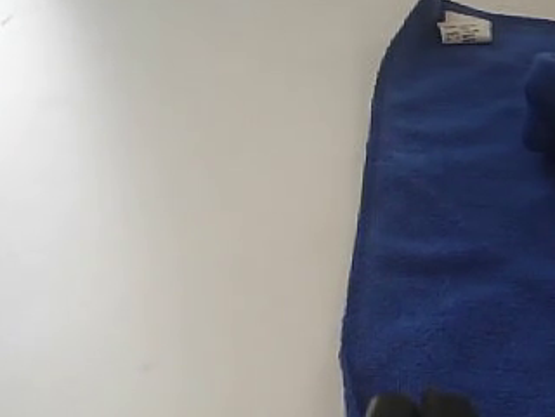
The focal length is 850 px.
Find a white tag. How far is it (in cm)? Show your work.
Position in the image: (462, 30)
Endpoints: (439, 27), (491, 27)
Apparent size = 491 - 439 = 52 px
Actual size ≈ 2.6 cm
Depth = focal length × actual size / apparent size = 850 × 2.6 / 52 = 42.5 cm
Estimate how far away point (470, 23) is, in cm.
42.3
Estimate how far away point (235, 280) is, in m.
0.300
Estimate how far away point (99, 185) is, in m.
0.335
